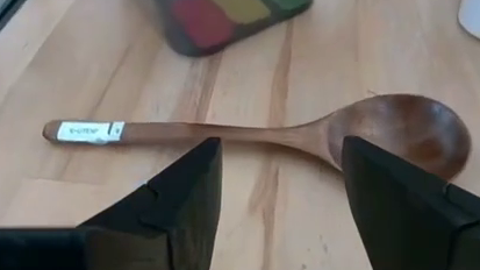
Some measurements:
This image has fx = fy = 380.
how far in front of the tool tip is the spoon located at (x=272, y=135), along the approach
Approx. 8.9 centimeters
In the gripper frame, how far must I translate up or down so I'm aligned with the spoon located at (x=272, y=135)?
Down by 4.2 centimeters
